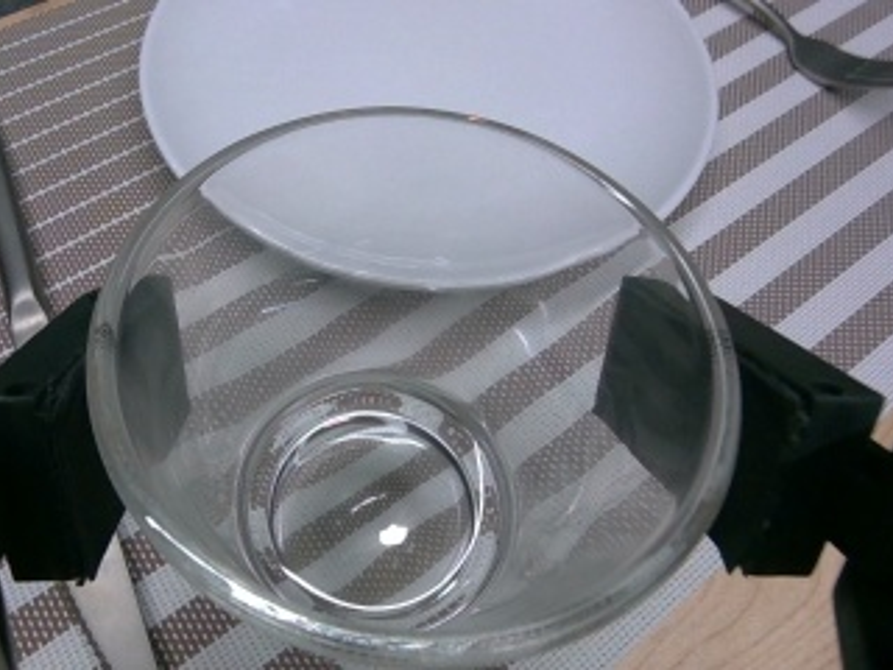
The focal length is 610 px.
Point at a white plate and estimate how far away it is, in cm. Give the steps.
Pixel: (581, 71)
Edges: (143, 107), (715, 107)
Size in pixels = 715 - 143 = 572 px
Actual size ≈ 19.2 cm
Depth = focal length × actual size / size in pixels = 610 × 19.2 / 572 = 20.5 cm
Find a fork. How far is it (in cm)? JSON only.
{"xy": [835, 68], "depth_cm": 23.3}
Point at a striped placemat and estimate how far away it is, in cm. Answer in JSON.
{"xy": [810, 216], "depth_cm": 20.5}
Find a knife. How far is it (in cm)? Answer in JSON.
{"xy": [104, 596], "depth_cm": 14.9}
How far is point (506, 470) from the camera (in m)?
0.14
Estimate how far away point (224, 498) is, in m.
0.13
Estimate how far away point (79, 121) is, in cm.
22.0
